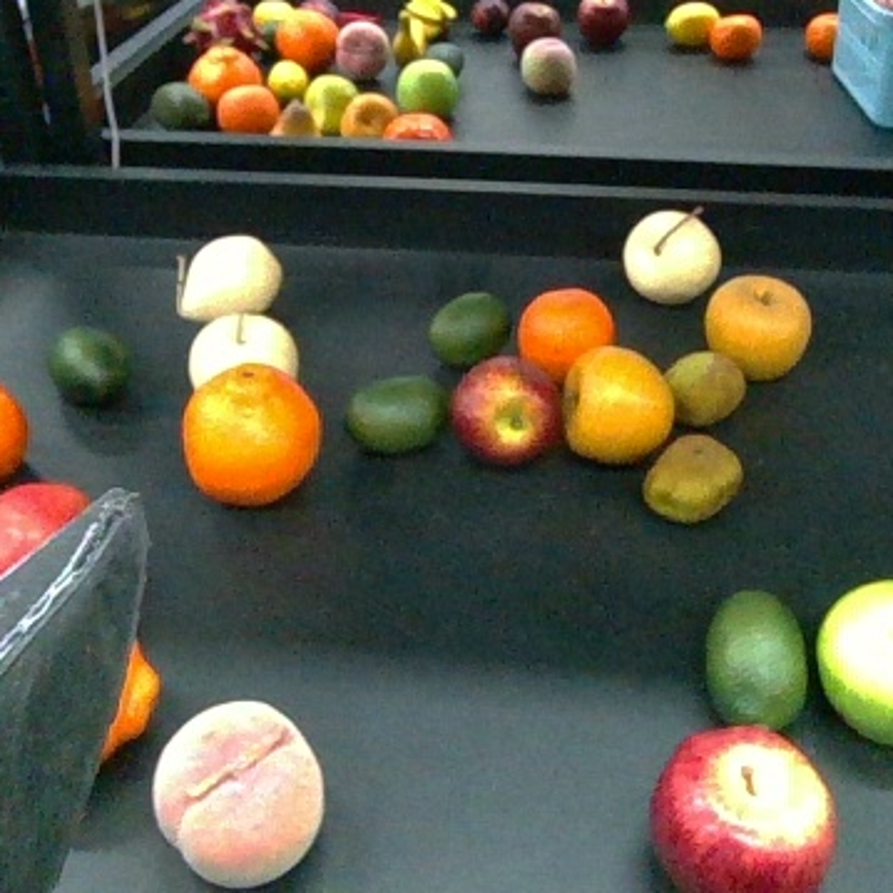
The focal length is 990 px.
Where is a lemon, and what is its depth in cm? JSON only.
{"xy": [690, 23], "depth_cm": 164.7}
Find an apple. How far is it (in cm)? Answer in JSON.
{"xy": [740, 807], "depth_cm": 44.2}
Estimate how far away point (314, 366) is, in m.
0.858
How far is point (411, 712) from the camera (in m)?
0.561
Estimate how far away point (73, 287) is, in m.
0.972
